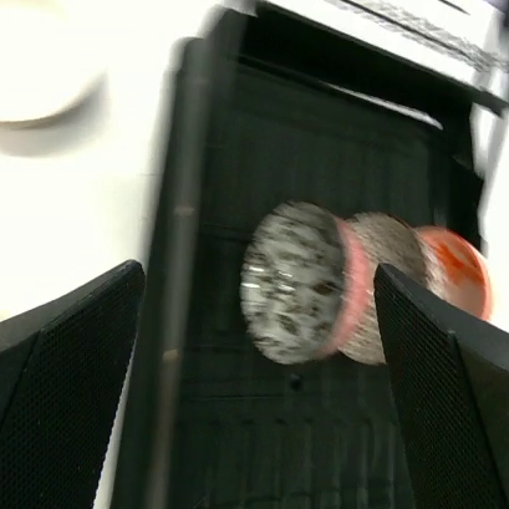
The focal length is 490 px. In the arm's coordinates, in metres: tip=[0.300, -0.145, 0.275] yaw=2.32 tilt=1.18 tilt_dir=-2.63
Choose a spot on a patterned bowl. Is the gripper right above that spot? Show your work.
Patterned bowl: pixel (305, 260)
Where the gripper would land: (97, 305)
Error right in the picture ~ 0.137 m
Error up in the picture ~ 0.037 m
Picture right, in the arm's axes = (cos(yaw), sin(yaw)) = (cos(2.32), sin(2.32)) = (-0.681, 0.732)
Picture up, in the arm's axes = (-sin(yaw), cos(yaw)) = (-0.732, -0.681)
Move = error right * picture right + error up * picture up = 0.137 * (-0.681, 0.732) + 0.037 * (-0.732, -0.681) = (-0.120, 0.075) m
New position = tip + move = (0.300, -0.145) + (-0.120, 0.075) = (0.180, -0.070) m
Distance to move = sqrt((-0.120)**2 + 0.075**2) = 0.142 m
Lined up (within 0.02 m)? 0.142 >= 0.02, so no
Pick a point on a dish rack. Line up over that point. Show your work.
Dish rack: pixel (296, 110)
Where the gripper would land: (97, 305)
Error right in the picture ~ 0.155 m
Error up in the picture ~ 0.186 m
Picture right, in the arm's axes = (cos(yaw), sin(yaw)) = (cos(2.32), sin(2.32)) = (-0.681, 0.732)
Picture up, in the arm's axes = (-sin(yaw), cos(yaw)) = (-0.732, -0.681)
Move = error right * picture right + error up * picture up = 0.155 * (-0.681, 0.732) + 0.186 * (-0.732, -0.681) = (-0.242, -0.013) m
New position = tip + move = (0.300, -0.145) + (-0.242, -0.013) = (0.058, -0.158) m
Distance to move = sqrt((-0.242)**2 + (-0.013)**2) = 0.242 m
Lined up before the move (within 0.02 m)? 0.242 >= 0.02, so no
